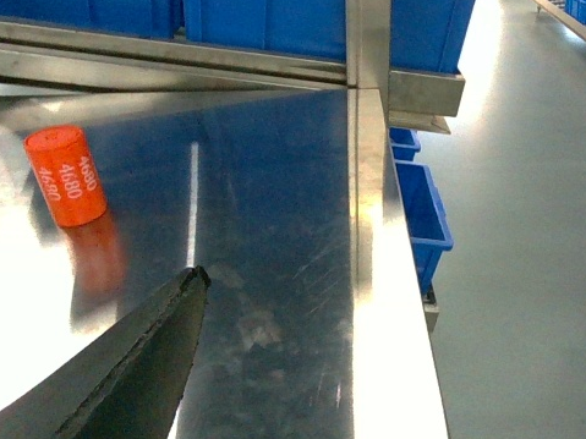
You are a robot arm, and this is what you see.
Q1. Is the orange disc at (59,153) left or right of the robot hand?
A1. left

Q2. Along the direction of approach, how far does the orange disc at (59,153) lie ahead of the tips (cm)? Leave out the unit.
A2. 28.9

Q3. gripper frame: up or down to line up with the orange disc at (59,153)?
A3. down

